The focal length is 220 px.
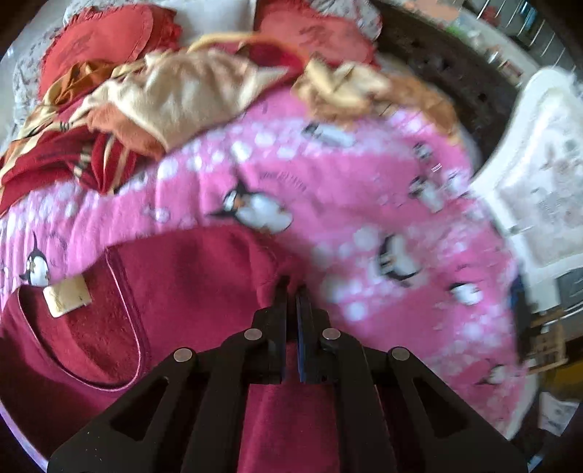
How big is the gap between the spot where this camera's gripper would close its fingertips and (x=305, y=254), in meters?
0.027

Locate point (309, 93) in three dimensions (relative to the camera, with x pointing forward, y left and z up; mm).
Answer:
(215, -24, 164)

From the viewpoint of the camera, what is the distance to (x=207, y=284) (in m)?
0.119

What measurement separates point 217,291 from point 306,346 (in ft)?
0.214

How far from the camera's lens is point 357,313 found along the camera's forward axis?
145mm

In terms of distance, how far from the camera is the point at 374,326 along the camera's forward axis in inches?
5.85

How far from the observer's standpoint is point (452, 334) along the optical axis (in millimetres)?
171

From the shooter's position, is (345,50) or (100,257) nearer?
(100,257)

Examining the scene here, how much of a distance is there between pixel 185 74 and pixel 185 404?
242 millimetres

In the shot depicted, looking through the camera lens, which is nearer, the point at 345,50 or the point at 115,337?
the point at 115,337

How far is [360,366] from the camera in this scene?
0.061 meters

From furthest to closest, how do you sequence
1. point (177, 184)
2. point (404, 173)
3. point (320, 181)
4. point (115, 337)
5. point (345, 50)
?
point (345, 50)
point (404, 173)
point (320, 181)
point (177, 184)
point (115, 337)

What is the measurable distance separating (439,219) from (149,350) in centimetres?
28.8

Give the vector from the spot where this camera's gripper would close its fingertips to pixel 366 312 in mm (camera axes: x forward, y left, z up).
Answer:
(16, -55, -18)

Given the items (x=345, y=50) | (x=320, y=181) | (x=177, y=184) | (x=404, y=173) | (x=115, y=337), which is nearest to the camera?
(x=115, y=337)

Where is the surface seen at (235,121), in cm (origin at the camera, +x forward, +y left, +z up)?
(18.8, 5.0, 11.1)

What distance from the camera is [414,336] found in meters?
0.155

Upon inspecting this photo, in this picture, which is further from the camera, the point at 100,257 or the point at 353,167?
the point at 353,167

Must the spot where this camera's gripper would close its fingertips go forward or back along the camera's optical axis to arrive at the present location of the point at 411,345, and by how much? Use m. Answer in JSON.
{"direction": "forward", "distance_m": 0.024}

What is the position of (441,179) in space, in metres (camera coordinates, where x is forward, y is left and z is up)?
(0.330, -0.278, 0.106)

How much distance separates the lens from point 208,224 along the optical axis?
0.130m

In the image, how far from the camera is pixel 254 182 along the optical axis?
151 mm

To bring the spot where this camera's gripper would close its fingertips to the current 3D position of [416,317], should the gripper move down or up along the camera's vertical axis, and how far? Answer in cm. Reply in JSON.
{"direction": "down", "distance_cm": 3.1}

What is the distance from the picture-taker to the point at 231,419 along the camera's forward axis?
4.3 centimetres

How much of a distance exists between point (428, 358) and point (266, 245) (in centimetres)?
18.2

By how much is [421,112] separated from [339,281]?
0.375 m

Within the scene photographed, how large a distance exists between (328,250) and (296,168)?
0.227 feet
